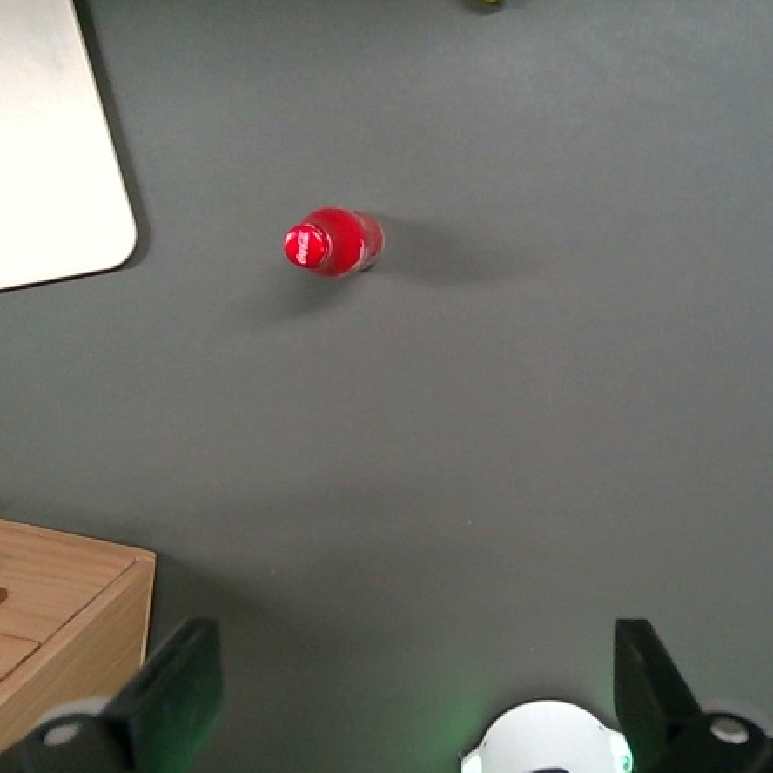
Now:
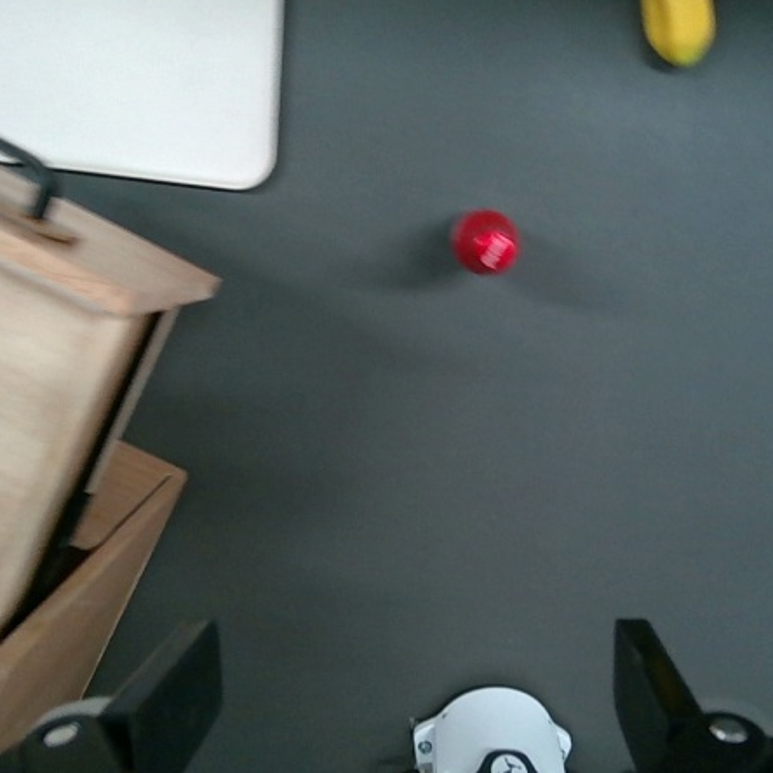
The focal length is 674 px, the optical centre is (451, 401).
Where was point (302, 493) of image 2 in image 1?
[268, 545]
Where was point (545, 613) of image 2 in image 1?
[557, 609]
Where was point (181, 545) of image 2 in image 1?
[172, 625]
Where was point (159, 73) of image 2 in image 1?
[10, 182]
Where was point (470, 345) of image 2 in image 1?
[384, 351]
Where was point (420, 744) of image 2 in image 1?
out of view
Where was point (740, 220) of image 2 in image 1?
[623, 135]
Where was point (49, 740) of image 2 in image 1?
on the gripper
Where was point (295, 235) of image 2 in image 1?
[179, 294]
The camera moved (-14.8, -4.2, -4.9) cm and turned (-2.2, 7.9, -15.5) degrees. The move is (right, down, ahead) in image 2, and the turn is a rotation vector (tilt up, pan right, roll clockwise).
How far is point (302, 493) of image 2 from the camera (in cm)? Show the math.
In image 1: (268, 545)
Lens distortion: small
With the camera's turn undone = (268, 545) rotated by (2.2, -7.9, 15.5) degrees = (136, 456)
Parallax in x = 136 - 302 = -166 px
Pixels from centre = 136 - 451 = -315 px
Depth = (focal length * move right - pixels from centre * move ahead) / parallax = (674 * (-14.8) - (-315) * (-4.9)) / (-166) = (-9975.2 - 1543.5) / (-166) = -11518.7 / (-166) = 69.4 cm
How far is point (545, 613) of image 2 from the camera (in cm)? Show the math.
In image 1: (557, 609)
Lens distortion: small
With the camera's turn undone = (557, 609) rotated by (2.2, -7.9, 15.5) degrees = (409, 588)
Parallax in x = 409 - 545 = -136 px
Pixels from centre = 409 - 451 = -42 px
Depth = (focal length * move right - pixels from centre * move ahead) / parallax = (674 * (-14.8) - (-42) * (-4.9)) / (-136) = (-9975.2 - 205.8) / (-136) = -10181 / (-136) = 74.9 cm
